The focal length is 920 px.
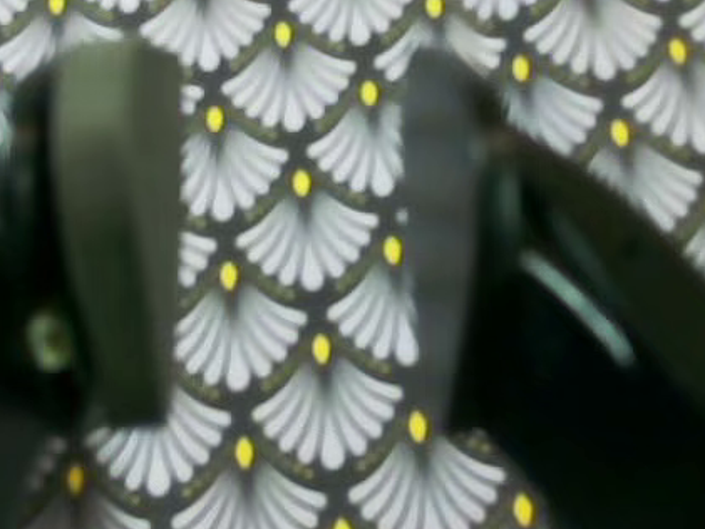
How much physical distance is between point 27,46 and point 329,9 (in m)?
0.077

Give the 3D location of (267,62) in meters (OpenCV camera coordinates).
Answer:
(-0.021, -0.050, 0.223)

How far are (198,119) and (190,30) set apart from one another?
0.024m

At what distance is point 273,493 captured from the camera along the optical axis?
0.200 metres

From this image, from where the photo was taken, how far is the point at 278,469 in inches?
7.93

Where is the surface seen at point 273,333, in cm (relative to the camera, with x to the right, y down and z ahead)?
(-1.8, 1.5, 20.7)

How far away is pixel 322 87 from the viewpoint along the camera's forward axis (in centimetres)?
22.1

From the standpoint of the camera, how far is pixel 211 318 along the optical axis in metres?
0.208

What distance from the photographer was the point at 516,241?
0.286 feet

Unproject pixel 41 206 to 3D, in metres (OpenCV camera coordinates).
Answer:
(-0.031, -0.006, 0.089)

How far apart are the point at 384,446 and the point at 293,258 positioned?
1.80 inches

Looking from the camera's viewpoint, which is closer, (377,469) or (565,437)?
(565,437)

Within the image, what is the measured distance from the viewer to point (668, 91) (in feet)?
0.720

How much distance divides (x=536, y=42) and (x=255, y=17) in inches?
2.74

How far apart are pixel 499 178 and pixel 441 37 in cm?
14.2

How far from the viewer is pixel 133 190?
0.089 metres

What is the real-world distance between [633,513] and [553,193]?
0.096 feet

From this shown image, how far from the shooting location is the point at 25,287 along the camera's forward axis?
0.089 metres

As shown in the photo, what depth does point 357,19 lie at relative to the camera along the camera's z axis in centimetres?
22.4
